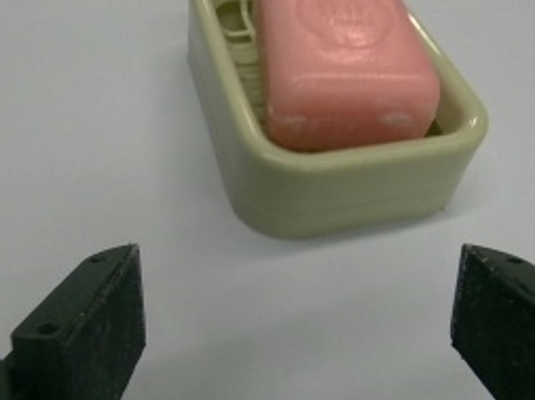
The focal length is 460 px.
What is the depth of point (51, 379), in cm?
6.6
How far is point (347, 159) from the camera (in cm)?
13.8
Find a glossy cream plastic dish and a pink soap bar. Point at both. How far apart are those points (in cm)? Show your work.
Glossy cream plastic dish: pixel (301, 193), depth ≈ 14.3 cm
Pink soap bar: pixel (349, 75), depth ≈ 13.9 cm
Gap in the image plane ≈ 3.8 cm
Depth gap = 14.3 - 13.9 = 0.4 cm
Straight-line distance = √(gap in the image plane² + depth gap²) = √(3.8² + 0.4²) = 3.8 cm
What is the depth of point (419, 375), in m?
0.136
